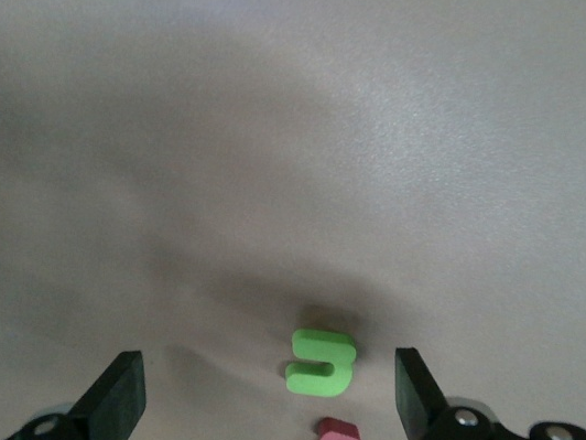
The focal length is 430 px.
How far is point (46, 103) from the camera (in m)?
0.145
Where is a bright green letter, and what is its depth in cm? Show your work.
Position in the image: (322, 356)
Edges: (315, 396), (325, 331)
Span in pixels = sqrt((325 - 315)**2 + (396 - 331)**2) = 66 px
True span ~ 2.5 cm
Depth = focal length * true span / span in pixels = 430 * 2.5 / 66 = 16.3 cm
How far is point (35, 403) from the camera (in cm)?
16.7
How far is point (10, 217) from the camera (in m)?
0.152
